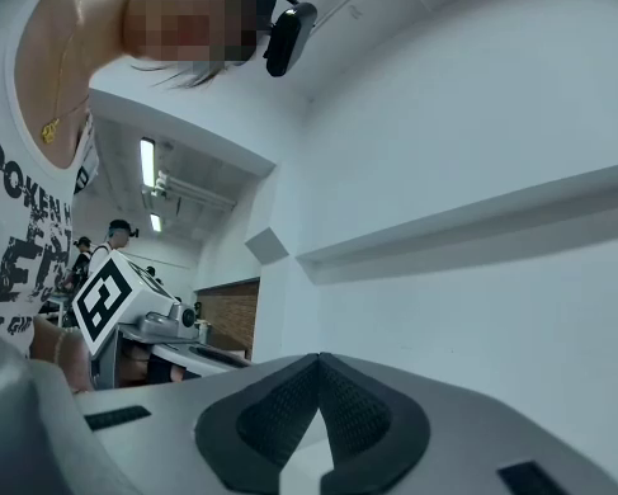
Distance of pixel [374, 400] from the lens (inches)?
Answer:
The depth is 2.3 in.
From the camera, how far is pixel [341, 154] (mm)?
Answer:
The depth is 1028 mm.
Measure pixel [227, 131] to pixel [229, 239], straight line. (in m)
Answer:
Best guess: 1.994 m.
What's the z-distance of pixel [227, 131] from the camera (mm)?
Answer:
Around 1150 mm.
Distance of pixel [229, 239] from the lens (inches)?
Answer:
Around 114.2 in.
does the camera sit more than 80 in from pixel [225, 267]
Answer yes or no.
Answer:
Yes.
